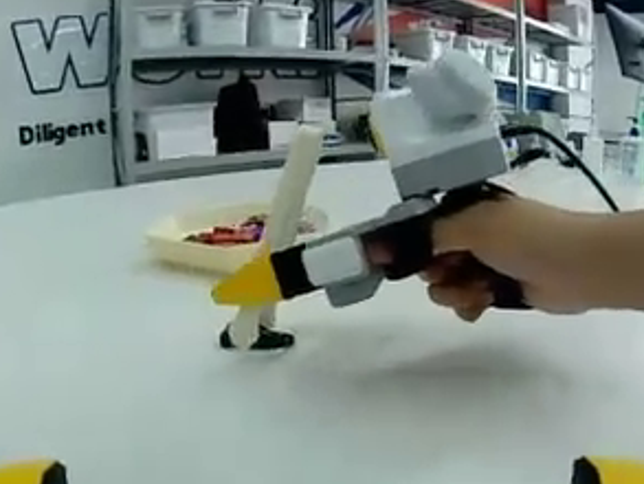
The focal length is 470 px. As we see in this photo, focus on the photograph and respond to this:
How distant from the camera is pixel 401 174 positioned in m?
0.238

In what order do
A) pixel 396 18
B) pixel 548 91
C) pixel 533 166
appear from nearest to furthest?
pixel 533 166 < pixel 396 18 < pixel 548 91

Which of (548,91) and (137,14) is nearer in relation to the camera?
(137,14)

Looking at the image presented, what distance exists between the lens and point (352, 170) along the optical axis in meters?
1.237

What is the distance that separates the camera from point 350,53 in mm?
2518

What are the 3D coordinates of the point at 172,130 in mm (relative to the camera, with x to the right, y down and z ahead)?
(-744, -560, 2195)

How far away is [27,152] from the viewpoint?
7.262ft

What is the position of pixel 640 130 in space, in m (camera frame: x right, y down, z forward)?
(0.942, -0.339, 1.112)

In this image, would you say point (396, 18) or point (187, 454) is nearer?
point (187, 454)

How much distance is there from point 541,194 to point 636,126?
1.916 feet

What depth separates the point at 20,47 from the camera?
2.038 metres

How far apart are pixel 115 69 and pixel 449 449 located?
2691mm

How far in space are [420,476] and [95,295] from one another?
0.331 m

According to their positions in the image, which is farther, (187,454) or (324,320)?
(324,320)

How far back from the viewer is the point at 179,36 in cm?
209.0

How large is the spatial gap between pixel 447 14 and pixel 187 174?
2461 mm

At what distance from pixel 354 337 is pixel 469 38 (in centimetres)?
327.9

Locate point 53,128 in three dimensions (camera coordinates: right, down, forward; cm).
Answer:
(-152.2, -66.2, 227.7)

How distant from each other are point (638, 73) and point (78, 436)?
7.740ft

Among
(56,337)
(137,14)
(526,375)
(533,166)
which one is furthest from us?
(137,14)

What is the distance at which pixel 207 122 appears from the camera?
91.82 inches

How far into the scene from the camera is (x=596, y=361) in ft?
0.878

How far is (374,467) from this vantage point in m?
0.193
